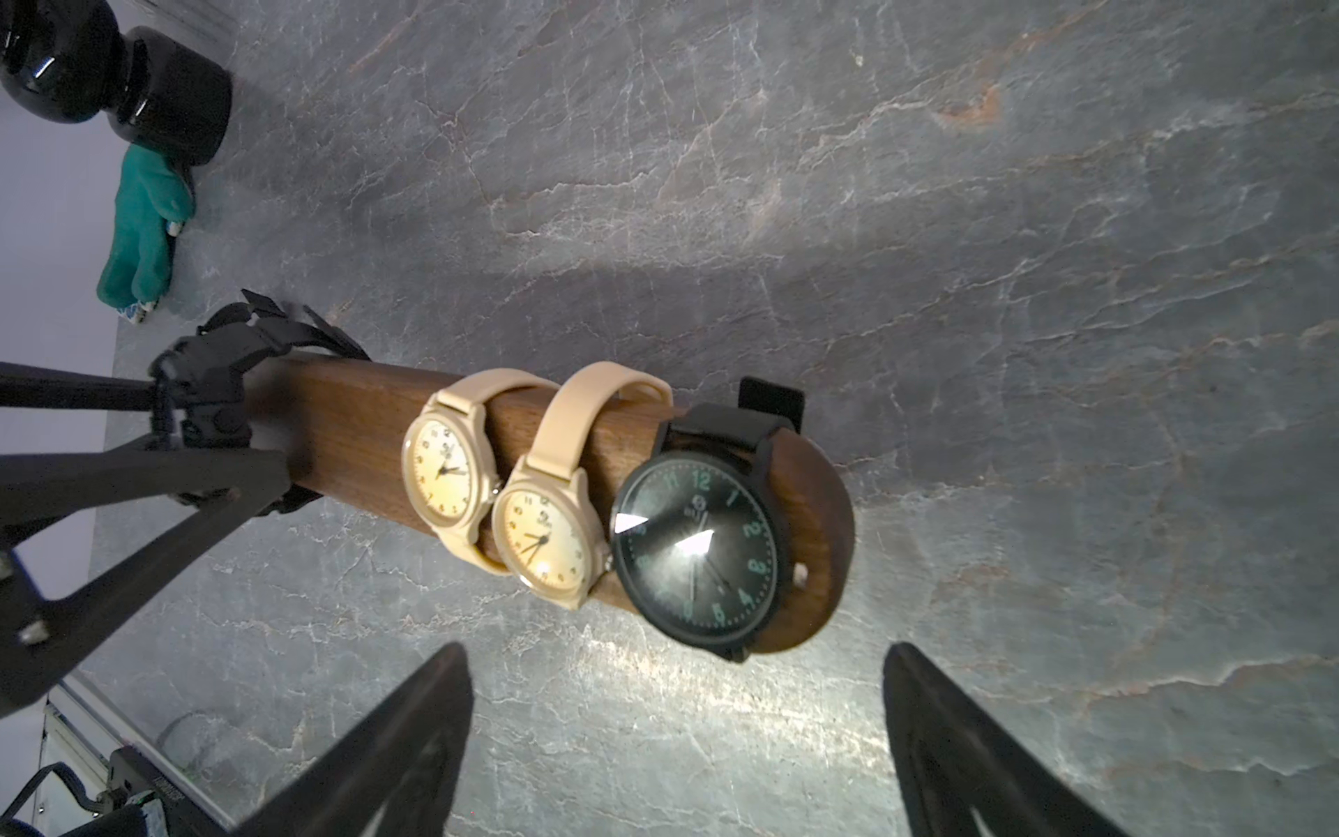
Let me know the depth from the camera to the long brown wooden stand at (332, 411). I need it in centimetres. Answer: 16.6 centimetres or so.
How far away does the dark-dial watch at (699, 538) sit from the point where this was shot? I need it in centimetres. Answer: Maybe 9.9 centimetres.
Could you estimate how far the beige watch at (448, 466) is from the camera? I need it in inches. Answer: It's about 5.2 inches away.
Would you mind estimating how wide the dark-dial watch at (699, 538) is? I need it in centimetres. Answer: The dark-dial watch at (699, 538): about 3.9 centimetres.
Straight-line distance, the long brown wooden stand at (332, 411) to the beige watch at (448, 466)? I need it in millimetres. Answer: Approximately 70 millimetres.
